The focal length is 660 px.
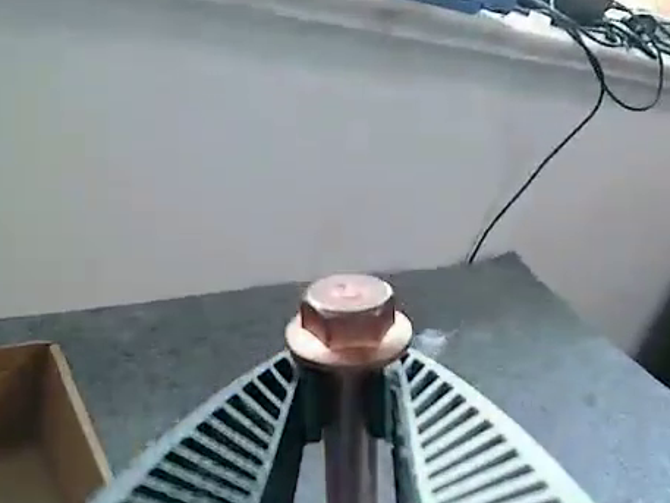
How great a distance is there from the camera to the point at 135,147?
17.13 inches

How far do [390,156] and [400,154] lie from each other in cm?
1.1

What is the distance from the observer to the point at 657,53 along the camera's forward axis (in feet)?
2.198

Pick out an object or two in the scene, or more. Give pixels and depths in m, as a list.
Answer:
- bolt (349, 377): 0.115 m

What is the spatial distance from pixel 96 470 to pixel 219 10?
271mm

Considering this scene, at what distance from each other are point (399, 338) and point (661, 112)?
29.66 inches

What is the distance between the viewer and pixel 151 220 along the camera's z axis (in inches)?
18.55

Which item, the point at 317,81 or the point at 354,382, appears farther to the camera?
the point at 317,81

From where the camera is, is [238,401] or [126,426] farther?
[126,426]

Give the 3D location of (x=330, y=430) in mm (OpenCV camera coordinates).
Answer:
(-1, 33, 121)

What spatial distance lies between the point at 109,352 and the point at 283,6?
0.251 m

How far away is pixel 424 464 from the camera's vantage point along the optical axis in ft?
0.299

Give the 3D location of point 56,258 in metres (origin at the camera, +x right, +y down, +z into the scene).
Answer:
(-0.185, 0.005, 0.450)

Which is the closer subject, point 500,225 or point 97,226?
point 97,226

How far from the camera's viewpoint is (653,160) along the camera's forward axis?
805 mm

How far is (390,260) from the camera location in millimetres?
638

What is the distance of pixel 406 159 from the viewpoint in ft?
1.881

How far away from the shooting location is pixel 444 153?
1.951 ft
